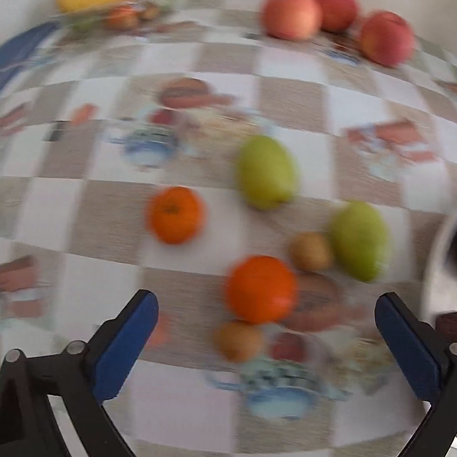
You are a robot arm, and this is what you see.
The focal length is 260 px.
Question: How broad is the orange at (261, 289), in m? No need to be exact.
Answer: approx. 0.04m

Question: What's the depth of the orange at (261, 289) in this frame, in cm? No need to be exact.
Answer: approx. 13cm

